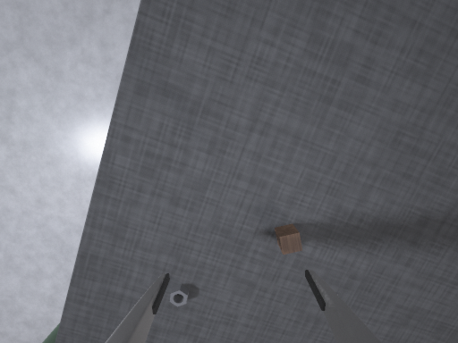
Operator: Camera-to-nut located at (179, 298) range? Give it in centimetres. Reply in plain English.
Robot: 19.6 cm from the camera.
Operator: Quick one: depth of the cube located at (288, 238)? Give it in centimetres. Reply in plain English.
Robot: I'd estimate 17.1 cm.
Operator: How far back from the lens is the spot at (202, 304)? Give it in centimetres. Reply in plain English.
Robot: Approximately 20.2 cm.
